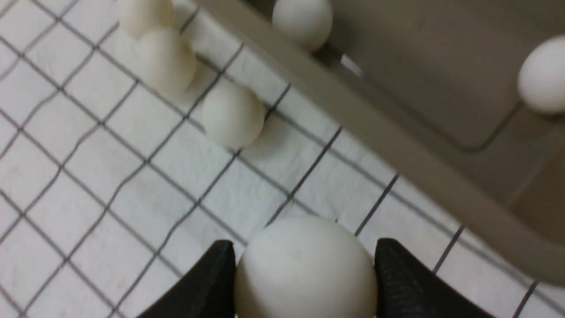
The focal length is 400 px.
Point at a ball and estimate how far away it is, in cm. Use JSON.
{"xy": [306, 276], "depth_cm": 9.5}
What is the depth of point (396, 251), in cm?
10.5
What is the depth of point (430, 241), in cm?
24.1
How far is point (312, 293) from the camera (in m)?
0.093
